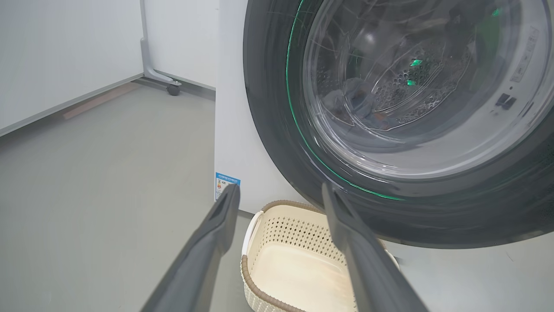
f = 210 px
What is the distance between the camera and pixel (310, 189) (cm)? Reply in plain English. It's roughly 32.0 cm from the lens.
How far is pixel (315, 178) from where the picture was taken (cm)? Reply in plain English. 31.4 cm.
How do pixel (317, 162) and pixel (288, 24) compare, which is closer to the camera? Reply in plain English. I'd say pixel (288, 24).
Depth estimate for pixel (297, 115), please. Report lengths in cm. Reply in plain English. Around 29.3 cm.
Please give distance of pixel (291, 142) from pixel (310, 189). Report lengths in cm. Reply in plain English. I'd say 7.7 cm.
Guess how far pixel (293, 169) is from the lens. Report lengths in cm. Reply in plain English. Roughly 31.5 cm from the viewpoint.
